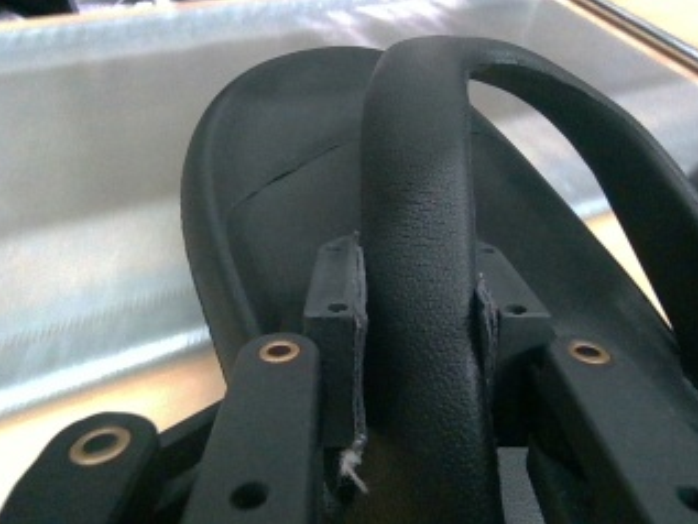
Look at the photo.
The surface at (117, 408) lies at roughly 16 cm from the camera.
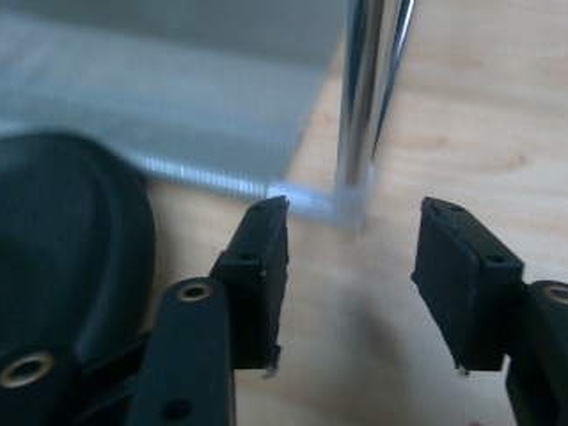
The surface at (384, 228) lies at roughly 14 cm from the camera.
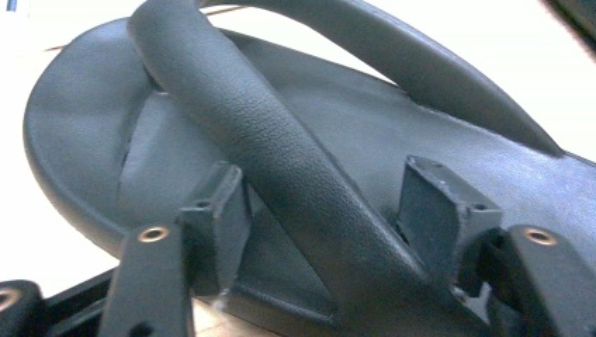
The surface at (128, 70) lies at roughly 14 cm from the camera.
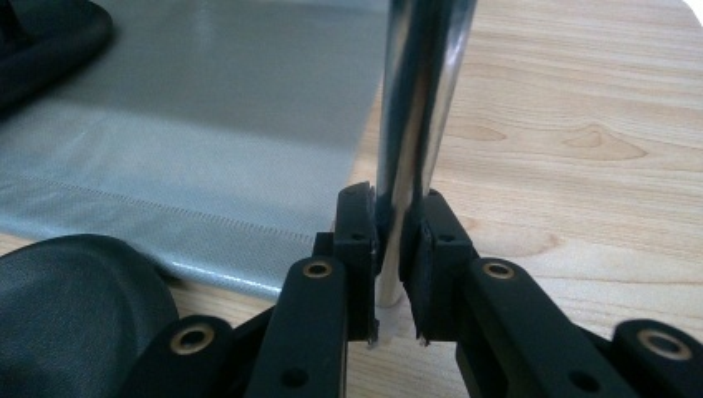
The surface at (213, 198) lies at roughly 16 cm from the camera.
